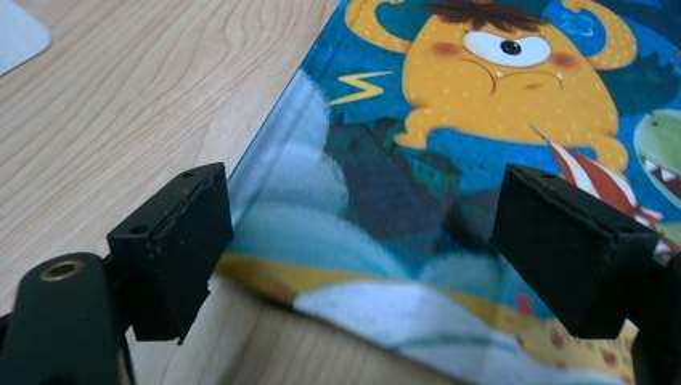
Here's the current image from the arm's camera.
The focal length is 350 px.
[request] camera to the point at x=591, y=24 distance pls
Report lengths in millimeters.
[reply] 159 millimeters
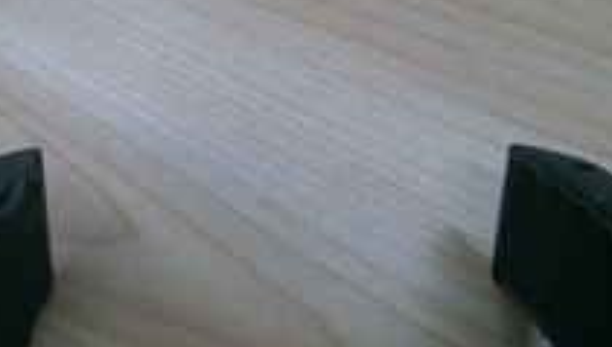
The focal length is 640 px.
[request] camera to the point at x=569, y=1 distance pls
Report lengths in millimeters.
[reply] 142 millimeters
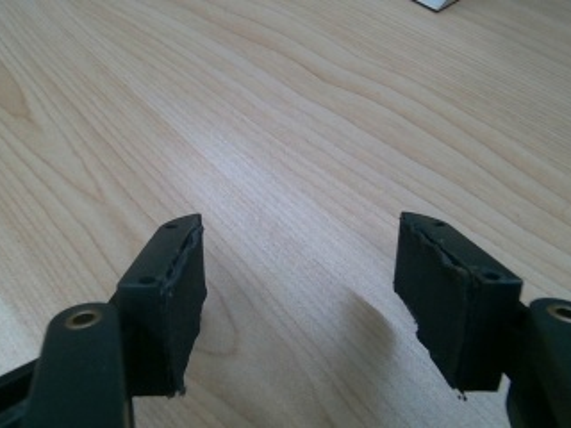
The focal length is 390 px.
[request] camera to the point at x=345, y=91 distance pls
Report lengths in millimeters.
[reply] 175 millimeters
